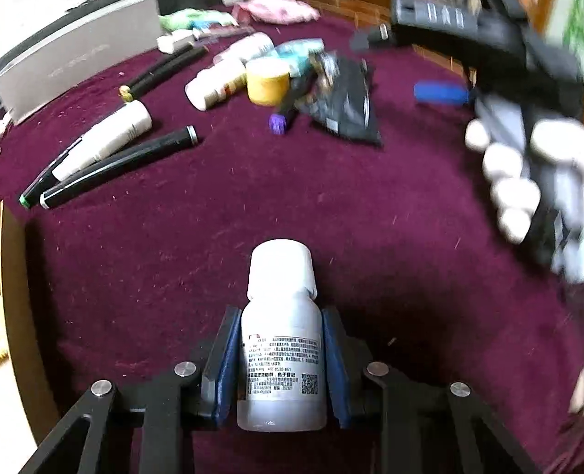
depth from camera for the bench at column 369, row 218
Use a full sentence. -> The range from the camera to the bench at column 369, row 218 is 17.6 cm.
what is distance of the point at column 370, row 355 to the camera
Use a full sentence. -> In this image, the depth of the point at column 370, row 355 is roughly 8.4 cm.
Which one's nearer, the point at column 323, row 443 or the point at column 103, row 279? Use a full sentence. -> Of the point at column 323, row 443 and the point at column 103, row 279, the one in front from the camera's view is the point at column 323, row 443.
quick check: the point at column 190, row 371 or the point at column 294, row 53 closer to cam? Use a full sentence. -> When the point at column 190, row 371 and the point at column 294, row 53 are compared by distance to the camera, the closer is the point at column 190, row 371.
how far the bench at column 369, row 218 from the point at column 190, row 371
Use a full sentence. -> The distance of the bench at column 369, row 218 from the point at column 190, row 371 is about 14.0 cm.
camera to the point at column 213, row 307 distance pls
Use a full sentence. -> From where the picture was taken, the point at column 213, row 307 is about 14.0 cm away.
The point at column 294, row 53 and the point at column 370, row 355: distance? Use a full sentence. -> The segment joining the point at column 294, row 53 and the point at column 370, row 355 has a length of 29.2 cm.
